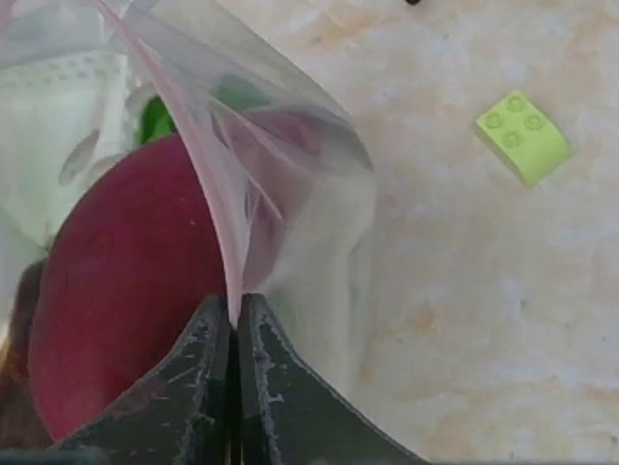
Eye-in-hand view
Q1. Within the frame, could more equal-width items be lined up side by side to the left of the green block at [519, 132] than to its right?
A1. yes

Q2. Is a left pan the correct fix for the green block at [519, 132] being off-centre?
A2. no

